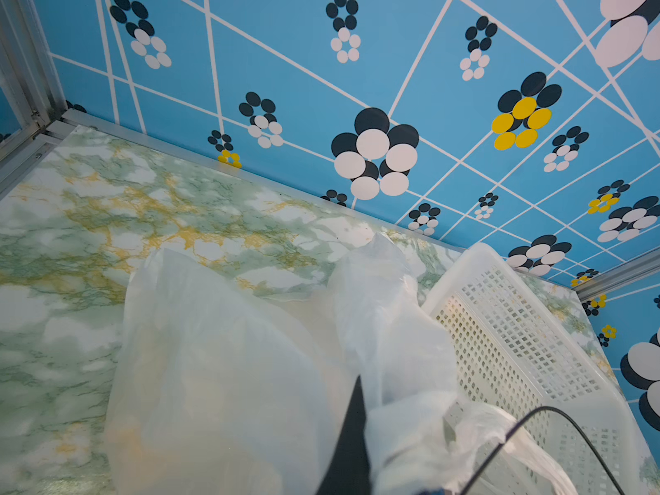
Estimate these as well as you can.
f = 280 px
[INFO] depth at point <566, 295> (millimeters): 661
[INFO] depth at point <411, 130> (millimeters): 419
[INFO] camera range gap point <459, 352> over point <218, 75> (millimeters): 63
